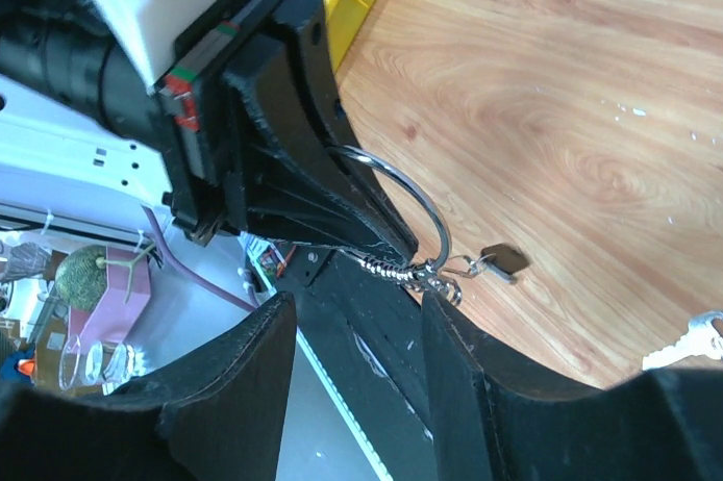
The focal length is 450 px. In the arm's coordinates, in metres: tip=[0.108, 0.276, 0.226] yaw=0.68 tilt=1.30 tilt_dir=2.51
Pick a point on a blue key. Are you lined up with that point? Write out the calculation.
Blue key: at (697, 343)
Spot straight below the gripper: (569, 348)
Offset right in the image ≈ 0.071 m
Offset up in the image ≈ -0.002 m
Image right, in the arm's axes = (cos(yaw), sin(yaw)) = (cos(0.68), sin(0.68)) = (0.778, 0.629)
Image up, in the arm's axes = (-sin(yaw), cos(yaw)) = (-0.629, 0.778)
Move = offset right · image right + offset up · image up = 0.071 · (0.778, 0.629) + (-0.002) · (-0.629, 0.778) = (0.056, 0.043) m
Target = tip + move = (0.108, 0.276) + (0.056, 0.043) = (0.164, 0.319) m
Length of the move = √(0.056² + 0.043²) = 0.071 m
Lined up (within 0.02 m)? 0.071 ≥ 0.02, so no
